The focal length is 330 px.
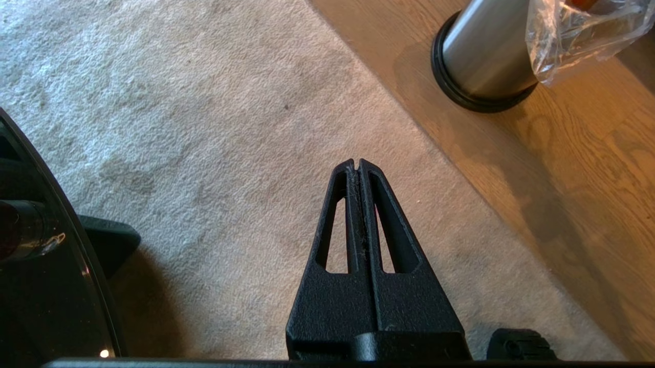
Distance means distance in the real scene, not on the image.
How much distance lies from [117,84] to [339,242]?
1.875 feet

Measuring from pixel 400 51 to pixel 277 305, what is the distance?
0.588m

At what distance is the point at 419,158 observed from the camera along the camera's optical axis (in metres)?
0.689

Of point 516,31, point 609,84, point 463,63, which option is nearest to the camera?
point 516,31

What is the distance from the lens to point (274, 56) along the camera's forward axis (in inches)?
28.01

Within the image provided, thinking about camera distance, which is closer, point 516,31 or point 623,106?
point 516,31

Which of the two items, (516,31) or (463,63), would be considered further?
(463,63)

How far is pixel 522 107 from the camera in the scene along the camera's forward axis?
70.6 centimetres

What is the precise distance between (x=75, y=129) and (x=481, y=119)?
0.852 m

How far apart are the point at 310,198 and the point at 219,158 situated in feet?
0.668

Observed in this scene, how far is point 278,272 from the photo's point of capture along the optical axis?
26.16 inches

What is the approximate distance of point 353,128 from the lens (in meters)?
0.695

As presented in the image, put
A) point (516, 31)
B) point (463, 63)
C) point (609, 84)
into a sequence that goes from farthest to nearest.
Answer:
point (609, 84) → point (463, 63) → point (516, 31)

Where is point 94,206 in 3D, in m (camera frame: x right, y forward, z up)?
(-0.474, 0.681, -0.033)

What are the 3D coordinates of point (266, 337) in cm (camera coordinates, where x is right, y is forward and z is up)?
(-11.7, 65.3, -28.7)

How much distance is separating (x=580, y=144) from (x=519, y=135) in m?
0.130

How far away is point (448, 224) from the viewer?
2.213ft

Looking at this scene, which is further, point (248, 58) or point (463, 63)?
point (248, 58)

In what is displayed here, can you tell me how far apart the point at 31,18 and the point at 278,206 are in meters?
0.680

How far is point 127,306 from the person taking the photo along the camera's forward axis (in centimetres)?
66.1

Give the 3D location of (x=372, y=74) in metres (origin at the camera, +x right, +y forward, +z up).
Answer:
(0.097, 0.708, 0.244)

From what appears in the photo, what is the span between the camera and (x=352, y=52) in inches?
28.08

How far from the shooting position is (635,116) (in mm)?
701
